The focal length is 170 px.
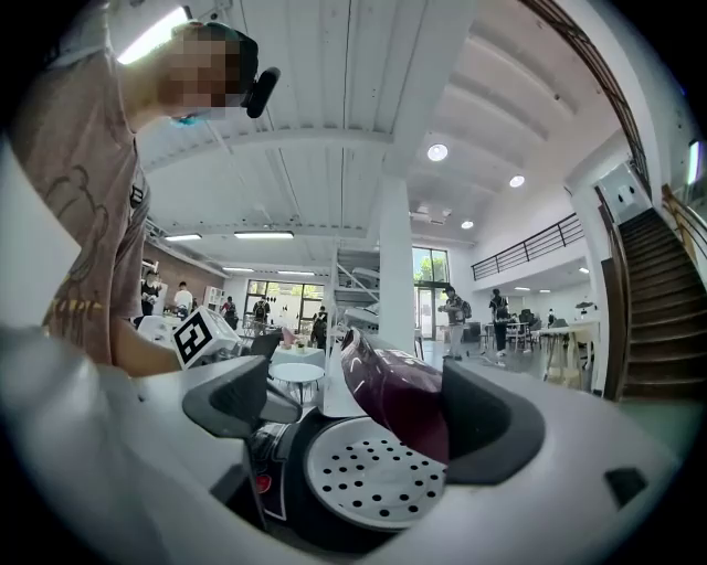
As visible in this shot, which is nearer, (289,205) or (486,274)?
(289,205)

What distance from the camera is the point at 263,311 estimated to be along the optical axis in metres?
5.279

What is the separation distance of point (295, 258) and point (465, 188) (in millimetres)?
6755

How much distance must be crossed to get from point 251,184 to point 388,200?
2013mm

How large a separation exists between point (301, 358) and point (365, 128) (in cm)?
274.5

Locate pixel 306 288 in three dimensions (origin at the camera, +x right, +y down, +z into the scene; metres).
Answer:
(-1.734, 0.347, 6.130)

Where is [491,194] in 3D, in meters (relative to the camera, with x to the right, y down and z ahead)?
(5.671, -3.479, 5.269)

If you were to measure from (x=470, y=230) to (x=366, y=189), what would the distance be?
7.193m

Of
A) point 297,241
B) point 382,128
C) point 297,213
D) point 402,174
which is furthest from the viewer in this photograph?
point 297,241

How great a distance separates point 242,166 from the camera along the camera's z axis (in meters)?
1.708

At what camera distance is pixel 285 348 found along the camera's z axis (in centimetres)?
229.4

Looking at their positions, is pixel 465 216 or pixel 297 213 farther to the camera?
pixel 465 216

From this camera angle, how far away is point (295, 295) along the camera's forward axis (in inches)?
238.98

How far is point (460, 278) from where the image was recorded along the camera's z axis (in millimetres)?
6848

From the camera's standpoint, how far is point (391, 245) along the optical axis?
4.876 ft

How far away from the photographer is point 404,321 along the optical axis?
1.321m

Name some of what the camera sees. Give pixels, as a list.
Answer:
- lid (392, 392)

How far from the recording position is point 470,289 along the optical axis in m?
6.675
